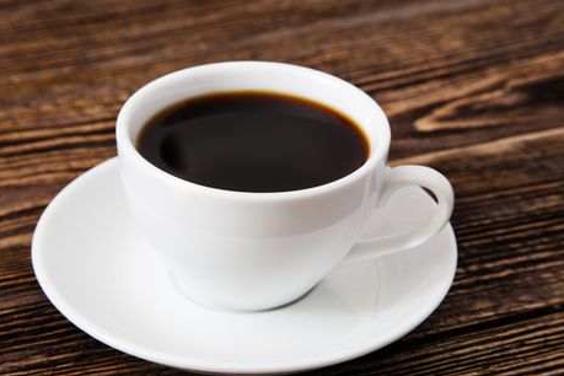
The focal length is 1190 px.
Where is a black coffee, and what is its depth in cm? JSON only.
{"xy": [254, 141], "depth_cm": 42.6}
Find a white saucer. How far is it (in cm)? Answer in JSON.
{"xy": [227, 339], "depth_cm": 40.6}
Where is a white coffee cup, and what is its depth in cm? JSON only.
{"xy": [264, 224], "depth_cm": 38.4}
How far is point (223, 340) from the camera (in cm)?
40.5
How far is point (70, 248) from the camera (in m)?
0.434
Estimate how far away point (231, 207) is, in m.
0.379
